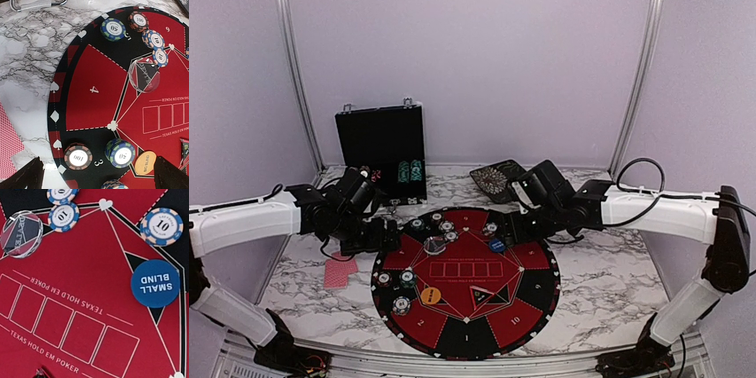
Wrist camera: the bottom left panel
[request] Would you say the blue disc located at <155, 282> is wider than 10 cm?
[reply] no
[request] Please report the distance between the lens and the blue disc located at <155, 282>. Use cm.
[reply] 22.4 cm
